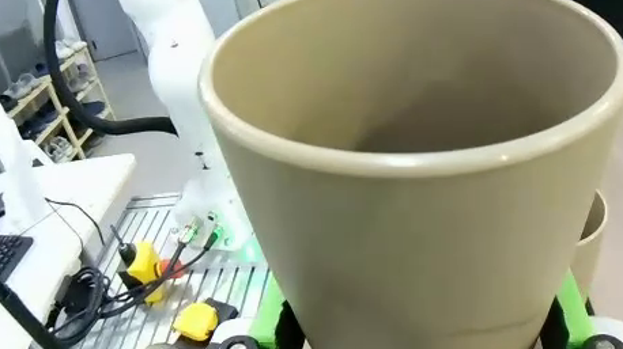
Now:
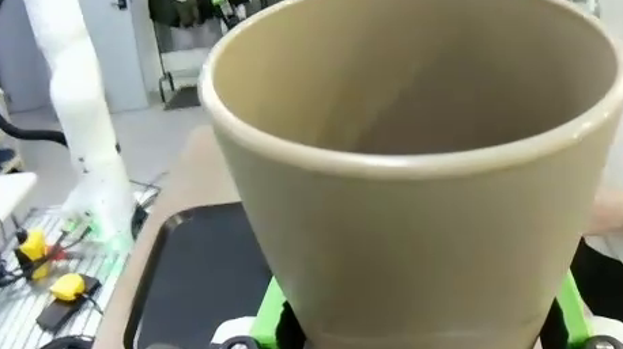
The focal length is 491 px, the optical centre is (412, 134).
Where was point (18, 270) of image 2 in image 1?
[126, 295]
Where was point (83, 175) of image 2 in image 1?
[202, 172]
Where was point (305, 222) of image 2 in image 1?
on the gripper
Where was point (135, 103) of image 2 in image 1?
hidden
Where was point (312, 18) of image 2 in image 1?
moved
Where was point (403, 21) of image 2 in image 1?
moved
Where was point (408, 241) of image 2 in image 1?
on the gripper
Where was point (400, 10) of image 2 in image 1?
moved
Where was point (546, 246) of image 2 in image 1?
on the gripper
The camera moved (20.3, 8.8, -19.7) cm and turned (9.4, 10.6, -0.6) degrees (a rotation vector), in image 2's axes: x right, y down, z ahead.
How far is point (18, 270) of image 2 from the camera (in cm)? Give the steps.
In image 1: (126, 295)
Lens distortion: too large to triangulate
Depth by eye ≈ 73.5 cm
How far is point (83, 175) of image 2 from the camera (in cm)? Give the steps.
In image 1: (202, 172)
Lens distortion: too large to triangulate
Depth by eye ≈ 84.3 cm
